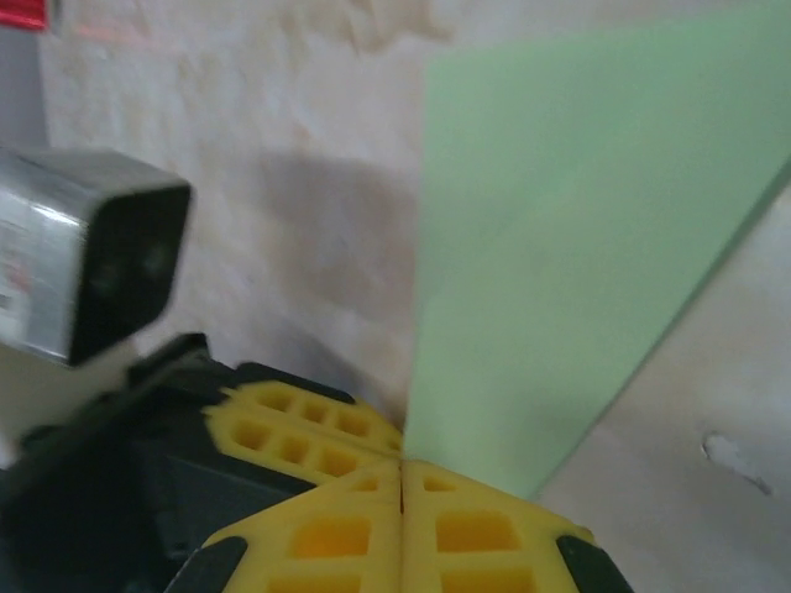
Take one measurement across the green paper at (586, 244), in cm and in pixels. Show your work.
True size: about 6.9 cm
Edge pixels: (422, 234), (724, 253)
Size in pixels = sqrt((724 - 422)^2 + (253 - 234)^2) = 303 px
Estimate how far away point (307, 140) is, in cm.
16.5
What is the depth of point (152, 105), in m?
0.267
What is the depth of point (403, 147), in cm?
13.2
